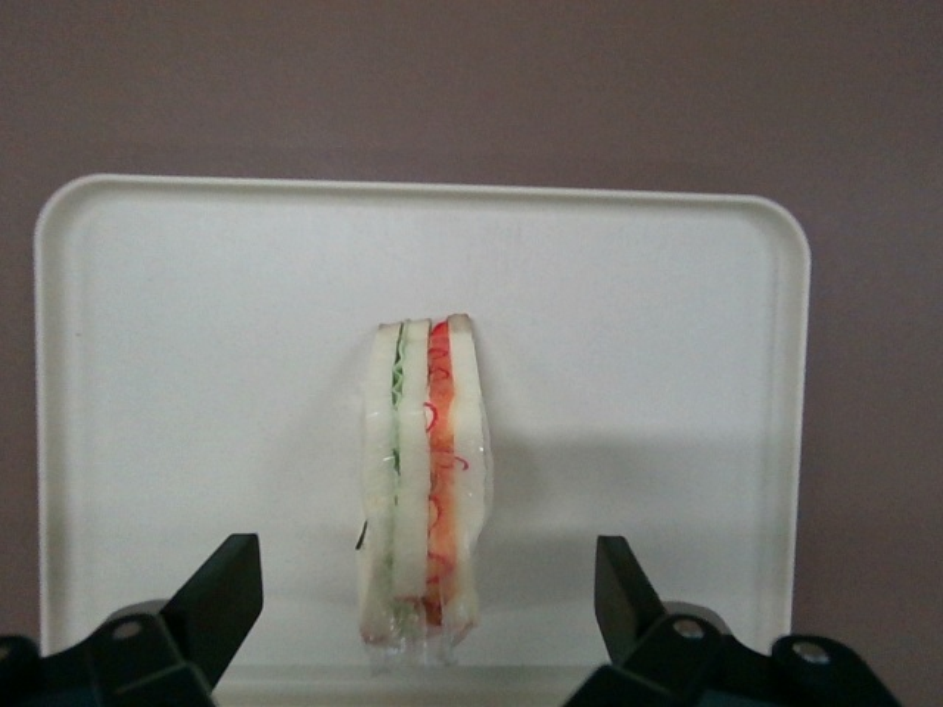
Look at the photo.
fingertip-to-tray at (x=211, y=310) lateral offset = left: 116 millimetres
axial distance tip to the tray = 127 millimetres
the tray vertical displacement from fingertip boresight, wrist camera = up: 57 millimetres
